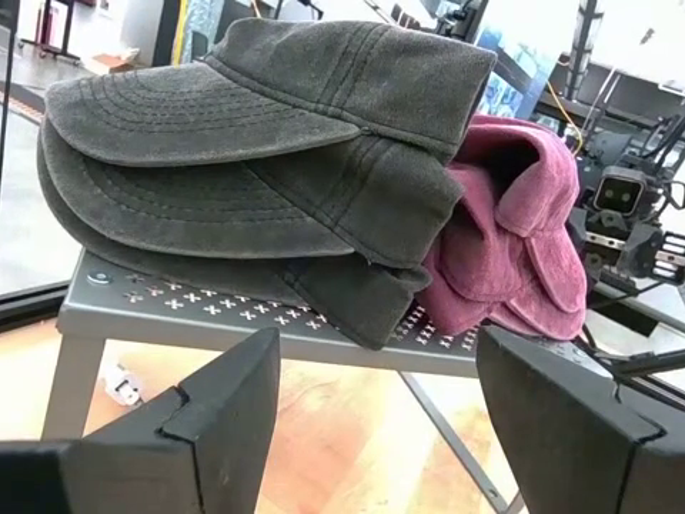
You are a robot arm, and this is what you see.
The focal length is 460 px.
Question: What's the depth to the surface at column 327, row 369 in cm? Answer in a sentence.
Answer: Its depth is about 43.2 centimeters.

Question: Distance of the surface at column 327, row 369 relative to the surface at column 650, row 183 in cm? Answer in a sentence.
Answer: It comes to 43.4 centimeters.

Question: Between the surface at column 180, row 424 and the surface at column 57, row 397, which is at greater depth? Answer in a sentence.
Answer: I'd go with the surface at column 57, row 397.

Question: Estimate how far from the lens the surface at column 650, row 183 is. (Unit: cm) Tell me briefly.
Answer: Estimated at 54.2 centimeters.

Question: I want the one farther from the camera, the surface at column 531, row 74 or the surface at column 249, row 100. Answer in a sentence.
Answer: My answer is the surface at column 531, row 74.

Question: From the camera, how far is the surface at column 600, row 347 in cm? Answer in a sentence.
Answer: It's roughly 77.1 centimeters from the lens.

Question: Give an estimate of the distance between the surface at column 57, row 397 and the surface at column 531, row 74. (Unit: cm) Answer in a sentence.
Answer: I get 164.8 centimeters.

